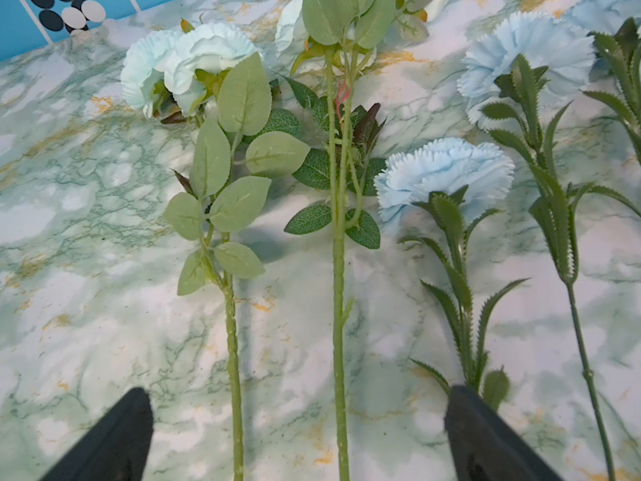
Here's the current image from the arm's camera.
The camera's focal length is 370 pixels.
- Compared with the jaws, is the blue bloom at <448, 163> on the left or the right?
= right
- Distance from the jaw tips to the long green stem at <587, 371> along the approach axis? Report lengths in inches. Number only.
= 2.4
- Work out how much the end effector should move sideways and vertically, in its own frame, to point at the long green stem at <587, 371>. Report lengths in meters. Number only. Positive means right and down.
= 0.139, 0.060
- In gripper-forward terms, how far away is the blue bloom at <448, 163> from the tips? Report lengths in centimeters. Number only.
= 11.3
